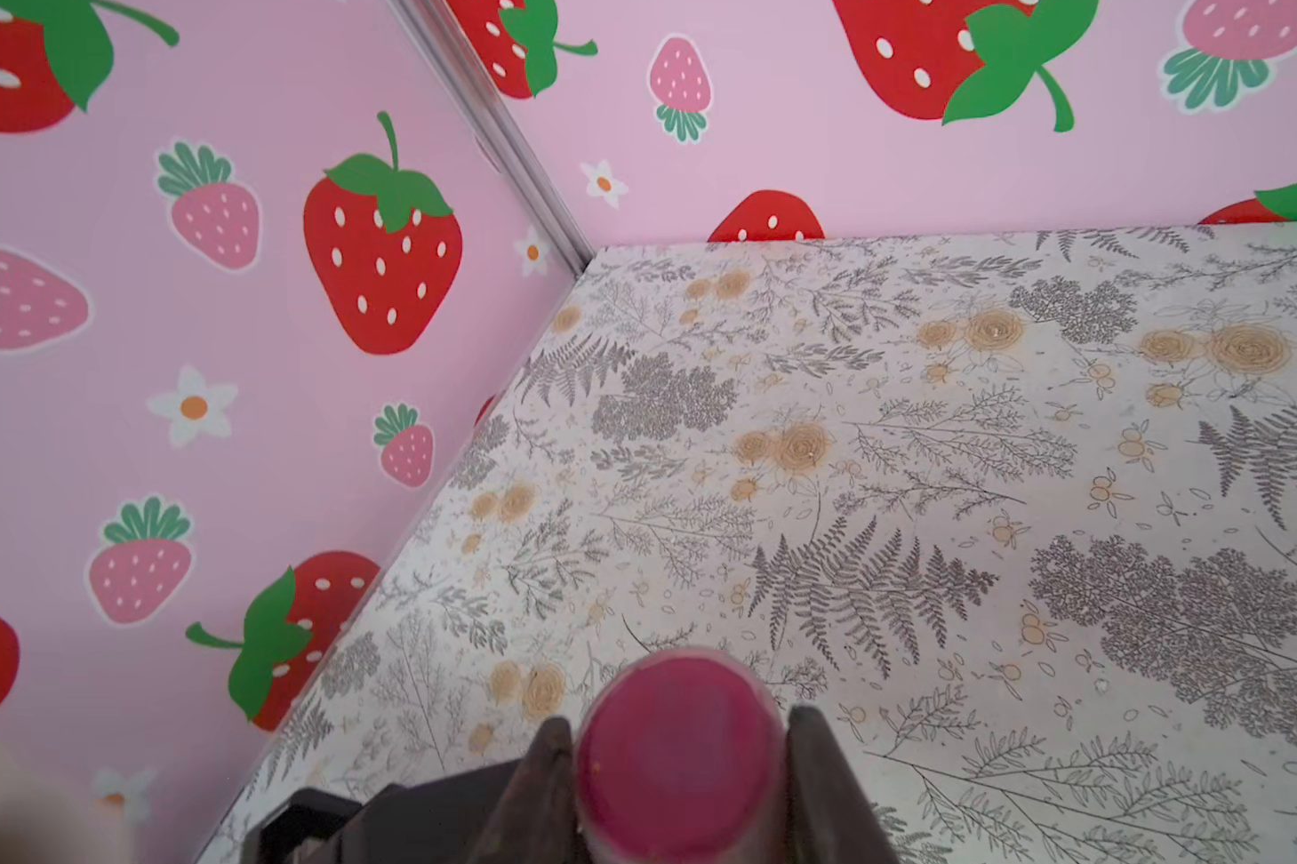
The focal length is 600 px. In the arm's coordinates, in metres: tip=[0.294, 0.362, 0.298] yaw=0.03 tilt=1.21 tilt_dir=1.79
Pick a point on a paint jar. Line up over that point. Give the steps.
Paint jar: pixel (717, 772)
Spot straight below the gripper: (679, 753)
Gap right in the picture ≈ 0.009 m
Gap up in the picture ≈ -0.004 m
Picture right, in the arm's axes = (cos(yaw), sin(yaw)) = (cos(0.03), sin(0.03)) = (1.000, 0.030)
Picture up, in the arm's axes = (-sin(yaw), cos(yaw)) = (-0.030, 1.000)
Move = gap right × picture right + gap up × picture up = 0.009 × (1.000, 0.030) + (-0.004) × (-0.030, 1.000) = (0.009, -0.004) m
Target = tip + move = (0.294, 0.362) + (0.009, -0.004) = (0.303, 0.358) m
Length of the move = √(0.009² + (-0.004)²) = 0.010 m
Lined up to begin with (within 0.02 m)? 0.010 < 0.02, so yes
